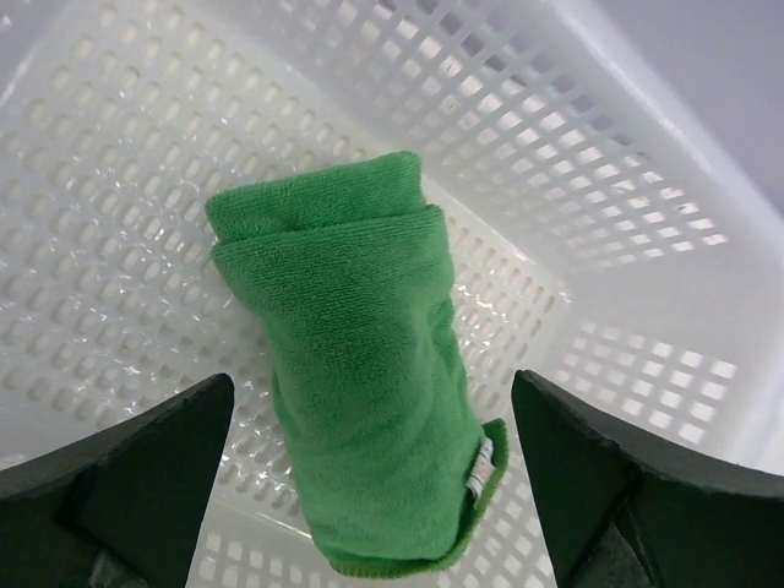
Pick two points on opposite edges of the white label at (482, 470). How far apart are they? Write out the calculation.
Actual size ≈ 2.4 cm
Opposite edges: (473, 495), (492, 445)
Size in pixels = √((492 − 473)² + (495 − 445)²) = 53 px
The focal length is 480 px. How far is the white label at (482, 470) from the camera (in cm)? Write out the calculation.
Depth = focal length × actual size ÷ size in pixels = 480 × 2.4 ÷ 53 = 21.7 cm
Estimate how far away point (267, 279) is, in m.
0.16
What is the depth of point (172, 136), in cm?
19.8
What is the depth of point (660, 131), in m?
0.16
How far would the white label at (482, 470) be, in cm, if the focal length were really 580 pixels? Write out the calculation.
Depth = focal length × actual size ÷ size in pixels = 580 × 2.4 ÷ 53 = 26.3 cm
